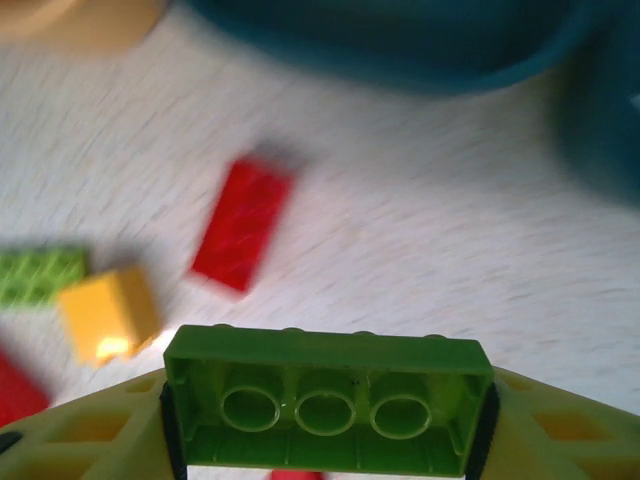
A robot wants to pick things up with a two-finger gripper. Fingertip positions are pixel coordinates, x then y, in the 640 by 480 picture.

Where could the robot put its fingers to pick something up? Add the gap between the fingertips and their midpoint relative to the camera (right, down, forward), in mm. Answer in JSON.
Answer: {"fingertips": [[70, 275], [186, 322]], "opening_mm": 69, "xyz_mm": [-105, 30, 211]}

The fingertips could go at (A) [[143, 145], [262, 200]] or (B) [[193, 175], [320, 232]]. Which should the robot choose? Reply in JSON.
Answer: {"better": "B", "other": "finger_hits_object"}

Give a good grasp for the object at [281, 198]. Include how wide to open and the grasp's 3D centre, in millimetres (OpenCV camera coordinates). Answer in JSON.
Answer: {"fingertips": [[200, 203], [296, 245]], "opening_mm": 55, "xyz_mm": [-38, -10, 203]}

